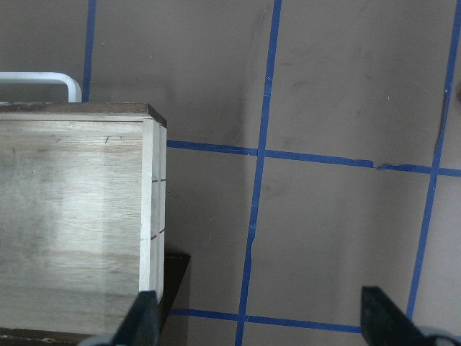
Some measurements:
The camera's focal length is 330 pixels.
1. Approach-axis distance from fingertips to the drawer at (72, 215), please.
~18.5cm
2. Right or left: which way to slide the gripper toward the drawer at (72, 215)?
left
